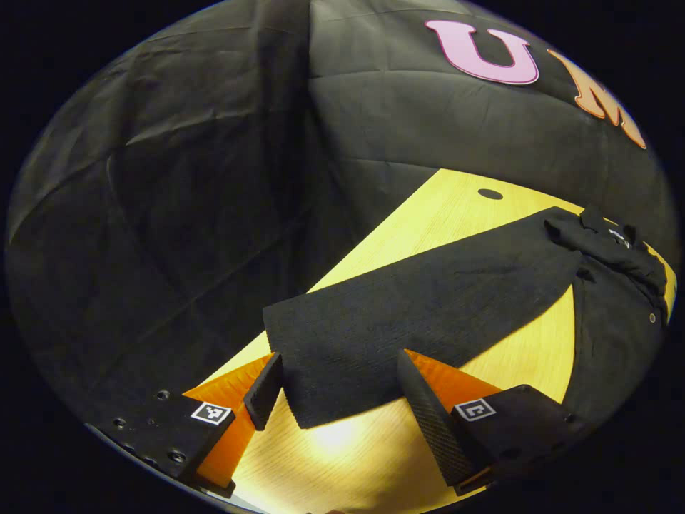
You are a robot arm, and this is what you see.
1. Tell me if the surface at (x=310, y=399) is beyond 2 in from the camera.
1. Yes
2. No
1
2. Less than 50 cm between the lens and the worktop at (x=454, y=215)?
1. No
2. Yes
2
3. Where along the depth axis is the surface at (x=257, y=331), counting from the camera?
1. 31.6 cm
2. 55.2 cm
2
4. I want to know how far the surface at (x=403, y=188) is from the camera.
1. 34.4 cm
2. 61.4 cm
2
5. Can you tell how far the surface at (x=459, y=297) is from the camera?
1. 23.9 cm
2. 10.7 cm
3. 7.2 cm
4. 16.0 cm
4
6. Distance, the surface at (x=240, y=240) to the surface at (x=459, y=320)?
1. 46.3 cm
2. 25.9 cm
1
